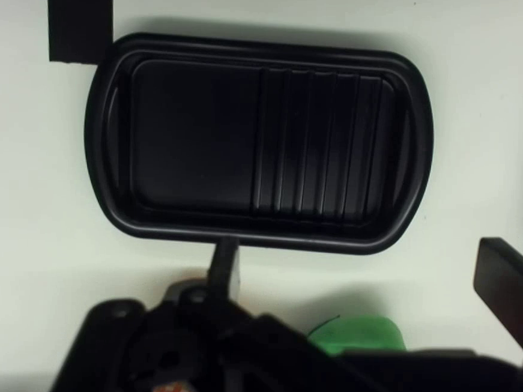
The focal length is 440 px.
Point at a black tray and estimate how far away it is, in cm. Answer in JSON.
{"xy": [259, 141], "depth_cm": 34.9}
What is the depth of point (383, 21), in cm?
33.4
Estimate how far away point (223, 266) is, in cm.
13.3
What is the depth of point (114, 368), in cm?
8.9
